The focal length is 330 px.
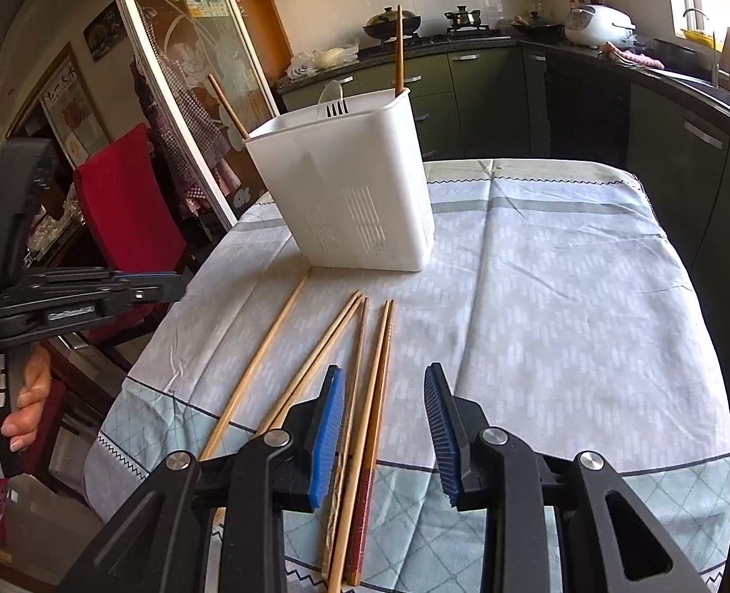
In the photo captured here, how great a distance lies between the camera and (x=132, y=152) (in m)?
0.851

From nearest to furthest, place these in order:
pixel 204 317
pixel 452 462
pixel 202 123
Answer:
pixel 452 462, pixel 204 317, pixel 202 123

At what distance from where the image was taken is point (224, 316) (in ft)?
1.150

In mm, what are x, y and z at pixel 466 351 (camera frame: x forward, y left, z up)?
(233, -75, -41)

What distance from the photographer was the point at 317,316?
1.003ft

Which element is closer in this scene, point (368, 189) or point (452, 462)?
point (452, 462)

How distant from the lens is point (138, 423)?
10.84 inches

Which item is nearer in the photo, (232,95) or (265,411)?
(265,411)

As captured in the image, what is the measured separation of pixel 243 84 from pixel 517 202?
1.351 meters

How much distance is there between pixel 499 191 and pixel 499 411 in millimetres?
273

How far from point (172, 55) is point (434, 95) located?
4.122ft

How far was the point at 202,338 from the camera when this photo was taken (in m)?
0.336

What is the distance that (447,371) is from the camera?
229 mm

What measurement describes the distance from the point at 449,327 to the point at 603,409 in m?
0.135

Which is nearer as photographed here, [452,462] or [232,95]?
[452,462]

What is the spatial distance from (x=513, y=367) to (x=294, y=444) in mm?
180

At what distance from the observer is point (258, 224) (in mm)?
481

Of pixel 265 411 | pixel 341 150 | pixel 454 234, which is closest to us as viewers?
pixel 341 150

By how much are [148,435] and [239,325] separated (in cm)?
15.9

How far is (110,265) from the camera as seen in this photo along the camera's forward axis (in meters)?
0.823

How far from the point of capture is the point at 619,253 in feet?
0.801

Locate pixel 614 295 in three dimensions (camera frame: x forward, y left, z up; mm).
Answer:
(219, -210, 1)

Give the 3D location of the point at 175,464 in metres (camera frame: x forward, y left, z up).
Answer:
(0.065, 0.049, -0.042)
